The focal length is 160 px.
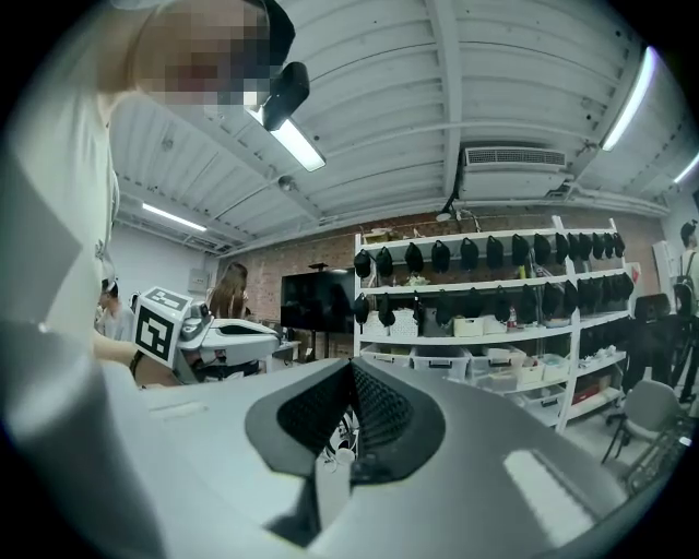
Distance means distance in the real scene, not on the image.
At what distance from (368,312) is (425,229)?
1.301 meters

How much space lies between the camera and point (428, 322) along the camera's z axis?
3.947 ft

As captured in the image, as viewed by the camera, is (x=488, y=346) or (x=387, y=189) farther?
(x=387, y=189)

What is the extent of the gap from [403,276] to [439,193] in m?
1.292

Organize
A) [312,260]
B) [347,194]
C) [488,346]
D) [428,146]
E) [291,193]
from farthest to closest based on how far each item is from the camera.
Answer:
[312,260]
[347,194]
[291,193]
[428,146]
[488,346]

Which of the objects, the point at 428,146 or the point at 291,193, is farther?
the point at 291,193

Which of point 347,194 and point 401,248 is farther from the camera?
point 347,194

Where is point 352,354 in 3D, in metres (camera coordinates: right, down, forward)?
(-0.001, 0.997, 2.034)

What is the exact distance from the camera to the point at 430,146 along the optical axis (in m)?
1.321

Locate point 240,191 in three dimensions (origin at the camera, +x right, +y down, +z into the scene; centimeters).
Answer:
(-162.7, -126.2, 197.6)

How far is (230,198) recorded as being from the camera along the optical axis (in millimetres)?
2097

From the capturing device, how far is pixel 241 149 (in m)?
1.245

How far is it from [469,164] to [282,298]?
2.631 m

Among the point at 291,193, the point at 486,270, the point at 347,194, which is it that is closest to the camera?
the point at 486,270

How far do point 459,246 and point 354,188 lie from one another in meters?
1.511

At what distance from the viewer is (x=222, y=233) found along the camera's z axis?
2828 millimetres

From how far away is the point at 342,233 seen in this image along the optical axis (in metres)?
2.437

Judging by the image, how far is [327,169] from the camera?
5.709 feet

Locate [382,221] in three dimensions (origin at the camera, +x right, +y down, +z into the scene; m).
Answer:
(0.423, -0.789, 2.198)

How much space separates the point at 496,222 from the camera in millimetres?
1521

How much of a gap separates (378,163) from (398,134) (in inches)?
22.02

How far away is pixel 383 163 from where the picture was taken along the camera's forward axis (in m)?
1.617

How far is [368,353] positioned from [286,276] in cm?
150.2
